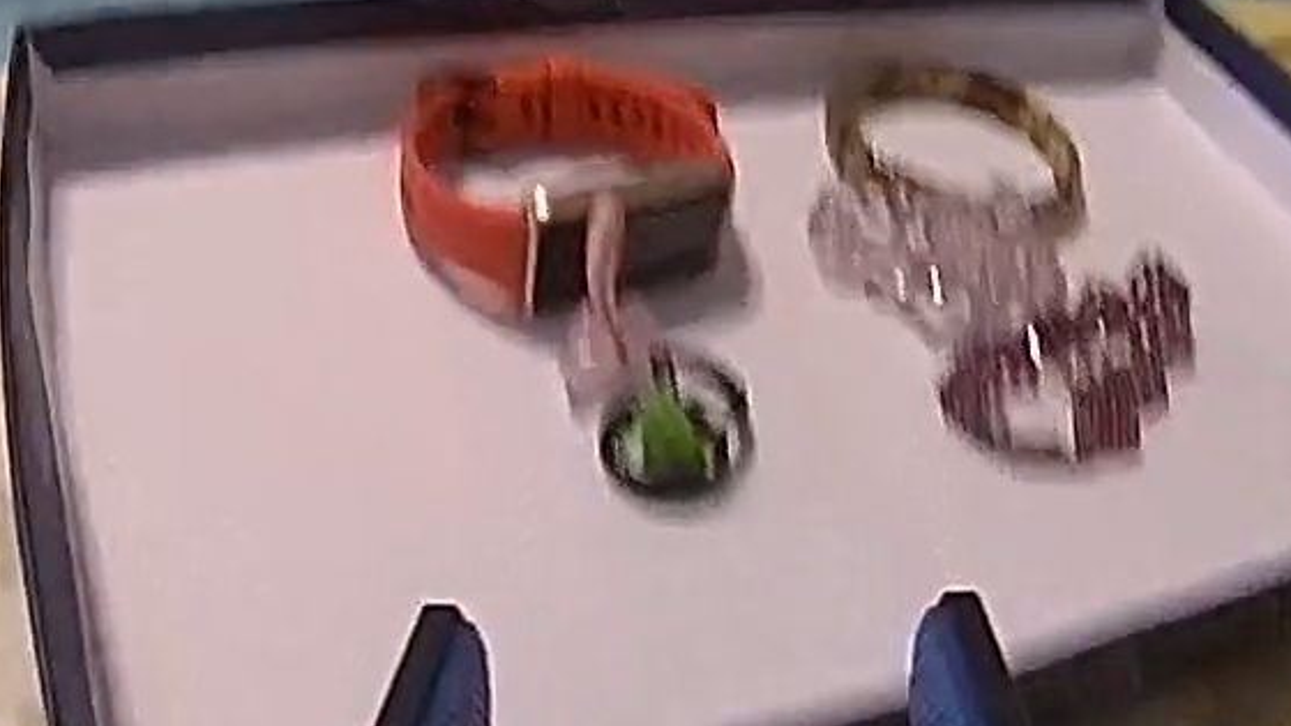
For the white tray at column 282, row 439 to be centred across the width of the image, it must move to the right.
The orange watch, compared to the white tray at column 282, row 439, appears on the right side in the image.
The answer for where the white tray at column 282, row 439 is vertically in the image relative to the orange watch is down.
